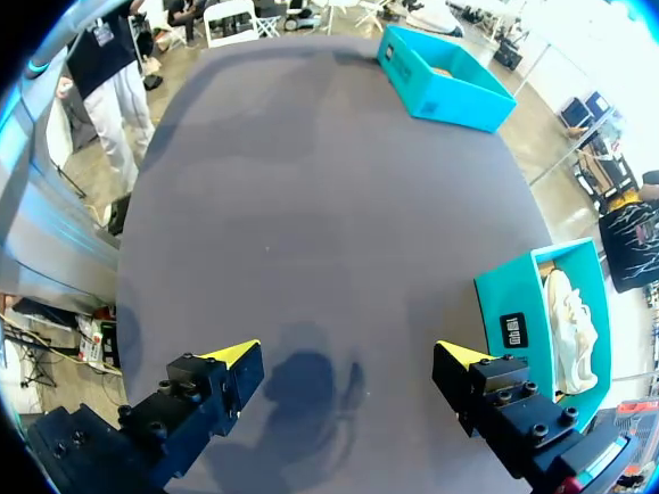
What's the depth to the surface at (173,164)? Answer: approximately 40.0 centimeters
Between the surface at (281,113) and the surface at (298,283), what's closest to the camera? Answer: the surface at (298,283)
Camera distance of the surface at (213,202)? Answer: approximately 37.6 centimeters
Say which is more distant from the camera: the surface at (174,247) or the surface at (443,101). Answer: the surface at (443,101)
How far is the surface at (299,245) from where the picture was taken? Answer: approximately 36.2 centimeters
